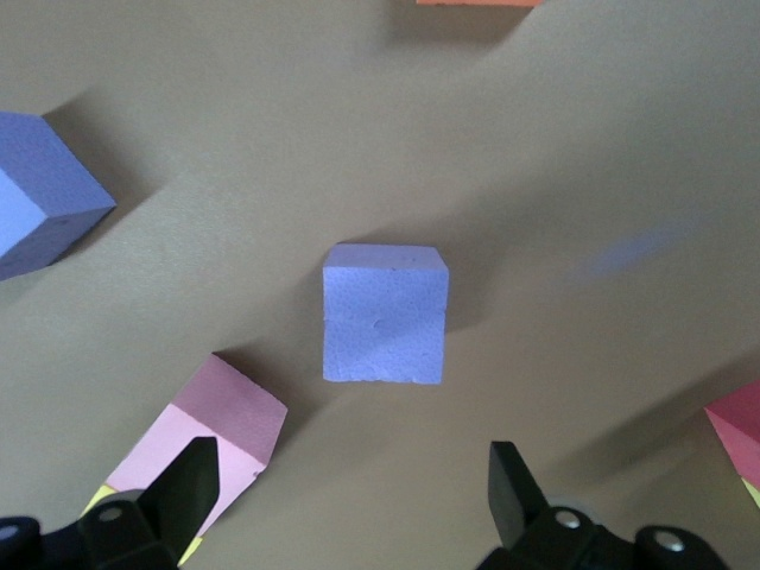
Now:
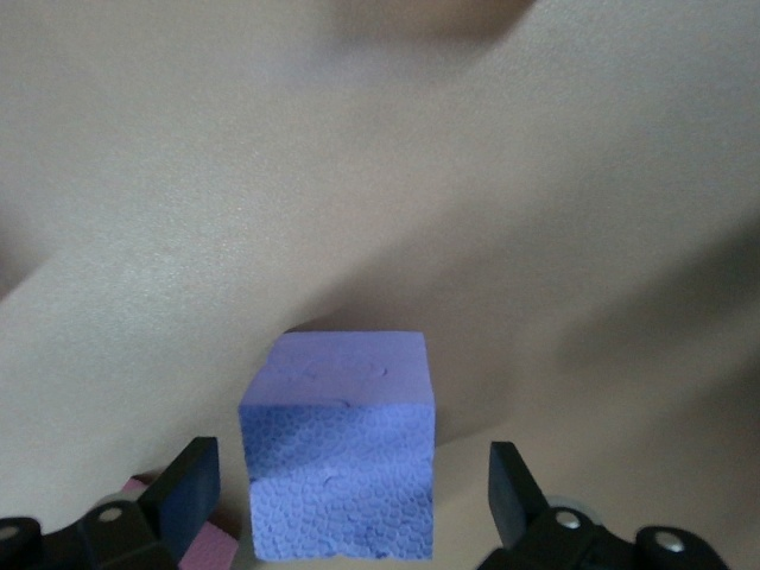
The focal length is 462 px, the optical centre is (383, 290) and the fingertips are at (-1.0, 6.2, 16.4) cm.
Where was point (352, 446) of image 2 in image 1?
[395, 297]
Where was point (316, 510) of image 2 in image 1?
[367, 343]
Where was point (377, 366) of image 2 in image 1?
[407, 257]
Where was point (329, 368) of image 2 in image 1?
[376, 257]
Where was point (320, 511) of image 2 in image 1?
[370, 344]
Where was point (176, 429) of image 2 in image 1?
[249, 315]
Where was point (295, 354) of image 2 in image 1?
[350, 252]
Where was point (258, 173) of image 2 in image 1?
[326, 128]
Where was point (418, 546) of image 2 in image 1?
[432, 372]
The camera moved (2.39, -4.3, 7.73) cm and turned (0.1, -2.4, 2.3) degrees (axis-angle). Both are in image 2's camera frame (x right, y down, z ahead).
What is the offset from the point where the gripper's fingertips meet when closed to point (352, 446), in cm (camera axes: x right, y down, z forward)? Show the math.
Match in image 1: (395, 297)
Lens distortion: small
With the camera's turn undone = (395, 297) rotated by (-0.1, 2.4, -2.3) degrees = (415, 297)
Disparity in y = 297 − 446 = -149 px
Pixels from centre = 297 − 290 = 7 px
Depth = (focal length × move down − pixels from centre × move ahead) / disparity = (462 × (-4.3) − 7 × 7.73) / (-149) = (-1986.6 − 54.11) / (-149) = -2040.71 / (-149) = 13.7 cm
Right of the camera = (x − centre x) × depth / focal length = (352 − 383) × 13.7 / 462 = -0.9 cm
Down from the camera = (y − centre y) × depth / focal length = (446 − 290) × 13.7 / 462 = 4.6 cm
From the fingertips = (right, down, depth) − fingertips = (-0.9, 4.6, 13.7) − (-1.0, 6.2, 16.4) = (0.1, -1.6, -2.7) cm
Would the fingertips close on that exact spot? maybe
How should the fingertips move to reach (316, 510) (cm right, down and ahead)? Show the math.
Match in image 1: (367, 343)
Lens distortion: small
With the camera's turn undone = (367, 343) rotated by (-0.1, 2.4, -2.3) degrees = (389, 344)
Disparity in y = 344 − 510 = -166 px
Pixels from centre = 344 − 290 = 54 px
Depth = (focal length × move down − pixels from centre × move ahead) / disparity = (462 × (-4.3) − 54 × 7.73) / (-166) = (-1986.6 − 417.42) / (-166) = -2404.02 / (-166) = 14.5 cm
Right of the camera = (x − centre x) × depth / focal length = (316 − 383) × 14.5 / 462 = -2.1 cm
Down from the camera = (y − centre y) × depth / focal length = (510 − 290) × 14.5 / 462 = 6.9 cm
From the fingertips = (right, down, depth) − fingertips = (-2.1, 6.9, 14.5) − (-1.0, 6.2, 16.4) = (-1.1, 0.7, -1.9) cm
Would the fingertips close on that exact spot? yes
